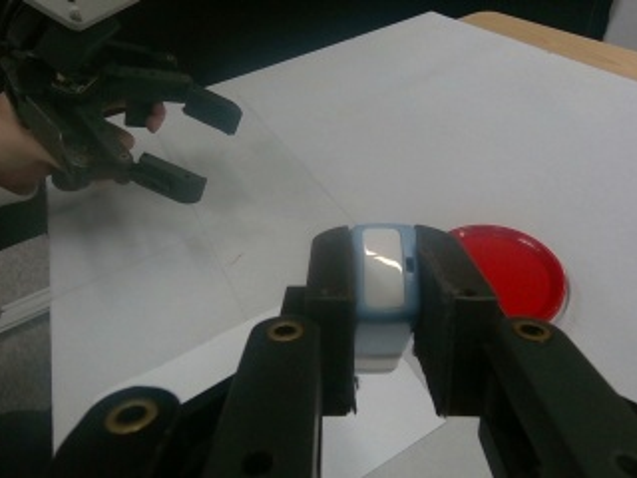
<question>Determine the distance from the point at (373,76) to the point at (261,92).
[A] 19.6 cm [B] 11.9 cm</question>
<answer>B</answer>
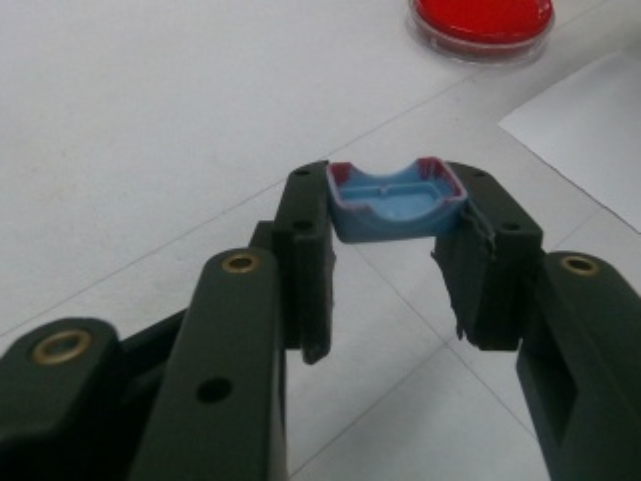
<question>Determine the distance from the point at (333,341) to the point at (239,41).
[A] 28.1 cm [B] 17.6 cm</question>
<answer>B</answer>
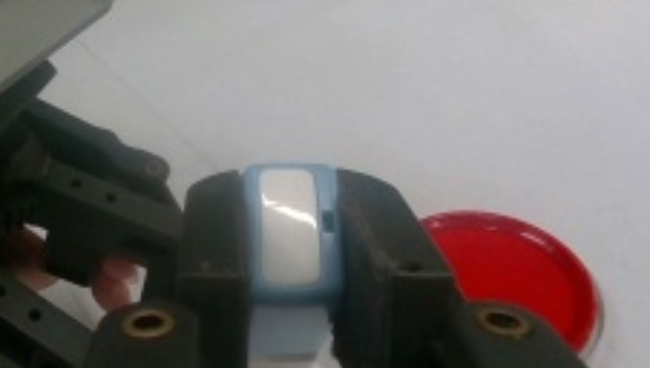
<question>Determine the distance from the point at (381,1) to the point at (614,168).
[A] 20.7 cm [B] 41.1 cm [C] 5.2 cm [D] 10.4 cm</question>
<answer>A</answer>
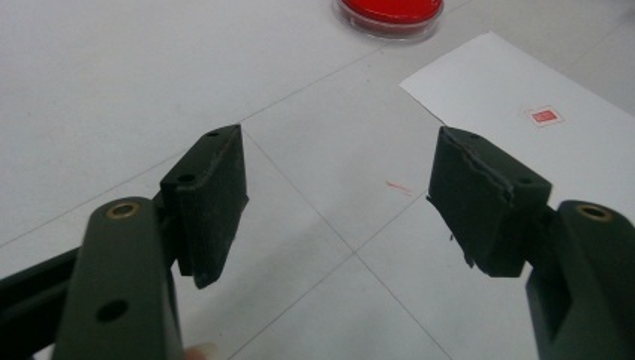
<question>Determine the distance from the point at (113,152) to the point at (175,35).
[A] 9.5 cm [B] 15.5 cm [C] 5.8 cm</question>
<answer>A</answer>
